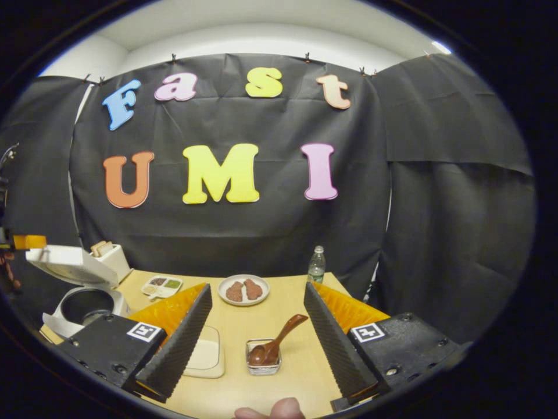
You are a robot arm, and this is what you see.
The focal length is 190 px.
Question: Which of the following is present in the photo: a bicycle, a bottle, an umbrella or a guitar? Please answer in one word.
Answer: Bottle

Question: Please determine how far apart the point at (256,170) and the wooden spoon near (291,325) are.
Answer: 28.7 in

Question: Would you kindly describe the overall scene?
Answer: A light wooden table holds a plate of brown food, a bottle, a small container with a brown spoon, and a white appliance with its lid open. Two black and orange gripper jaws extend into view from either side. Behind the table, colorful letters reading "Fast UMI" are mounted on a black cloth backdrop.

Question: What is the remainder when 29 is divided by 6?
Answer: The remainder is five.

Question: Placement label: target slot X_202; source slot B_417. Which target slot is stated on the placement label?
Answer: The stated target slot is X_202.

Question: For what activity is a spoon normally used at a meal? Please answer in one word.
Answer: Eating

